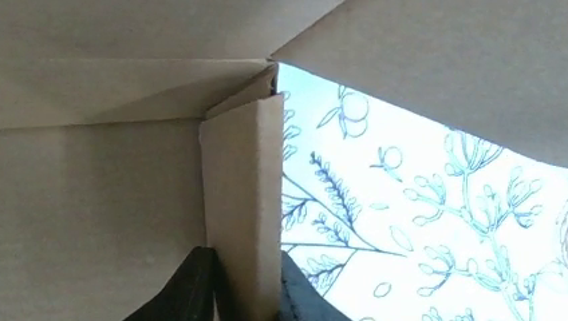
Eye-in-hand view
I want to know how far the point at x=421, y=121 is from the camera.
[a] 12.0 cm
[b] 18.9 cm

b

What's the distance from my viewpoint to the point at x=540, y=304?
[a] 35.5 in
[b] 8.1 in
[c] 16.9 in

b

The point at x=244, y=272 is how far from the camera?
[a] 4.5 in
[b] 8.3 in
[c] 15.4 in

a

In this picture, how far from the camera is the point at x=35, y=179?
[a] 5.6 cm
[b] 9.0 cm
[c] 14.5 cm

c

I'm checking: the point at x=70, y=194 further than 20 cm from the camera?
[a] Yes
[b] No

b

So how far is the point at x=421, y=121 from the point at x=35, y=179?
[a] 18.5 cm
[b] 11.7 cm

b

